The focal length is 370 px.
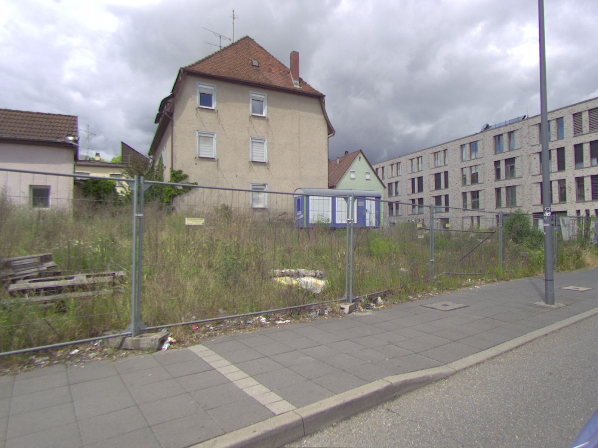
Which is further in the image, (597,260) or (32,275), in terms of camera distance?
(597,260)

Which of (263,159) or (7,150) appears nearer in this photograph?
(7,150)

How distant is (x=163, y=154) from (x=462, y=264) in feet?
73.3

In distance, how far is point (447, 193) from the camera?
54507mm

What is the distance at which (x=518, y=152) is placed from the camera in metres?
43.8

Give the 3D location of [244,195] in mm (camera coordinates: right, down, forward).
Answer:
(-3477, -1751, 24036)

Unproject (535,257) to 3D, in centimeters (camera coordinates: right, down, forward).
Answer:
(779, 106, 1187)

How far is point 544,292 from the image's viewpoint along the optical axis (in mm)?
8390

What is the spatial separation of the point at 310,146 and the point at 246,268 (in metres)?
19.9

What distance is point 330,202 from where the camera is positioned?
23.4 meters

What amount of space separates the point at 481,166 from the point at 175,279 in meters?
50.9

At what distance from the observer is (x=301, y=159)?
25827 mm

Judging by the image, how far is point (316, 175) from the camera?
26.3m

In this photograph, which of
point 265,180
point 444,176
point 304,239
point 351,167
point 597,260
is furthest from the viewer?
point 444,176

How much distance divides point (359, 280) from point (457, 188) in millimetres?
49324

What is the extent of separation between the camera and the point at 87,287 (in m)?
5.11

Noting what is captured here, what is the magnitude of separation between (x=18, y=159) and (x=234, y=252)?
1411 centimetres

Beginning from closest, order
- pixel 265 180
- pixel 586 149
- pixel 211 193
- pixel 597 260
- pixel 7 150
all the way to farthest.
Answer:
pixel 597 260
pixel 7 150
pixel 211 193
pixel 265 180
pixel 586 149

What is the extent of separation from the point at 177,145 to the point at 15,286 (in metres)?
18.4

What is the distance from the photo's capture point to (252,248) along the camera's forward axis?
8665mm

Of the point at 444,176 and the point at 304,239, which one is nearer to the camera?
the point at 304,239

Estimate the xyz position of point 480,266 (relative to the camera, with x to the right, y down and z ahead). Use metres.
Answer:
(5.62, 1.26, 11.24)

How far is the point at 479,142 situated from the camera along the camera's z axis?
49046 millimetres
